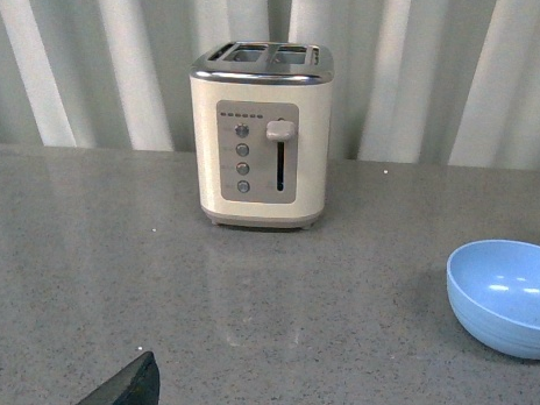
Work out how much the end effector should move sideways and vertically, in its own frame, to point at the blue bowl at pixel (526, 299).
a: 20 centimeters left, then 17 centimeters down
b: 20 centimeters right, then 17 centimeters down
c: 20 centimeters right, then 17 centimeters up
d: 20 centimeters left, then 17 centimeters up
b: 20 centimeters right, then 17 centimeters down
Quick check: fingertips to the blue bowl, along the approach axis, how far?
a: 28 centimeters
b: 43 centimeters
a: 28 centimeters
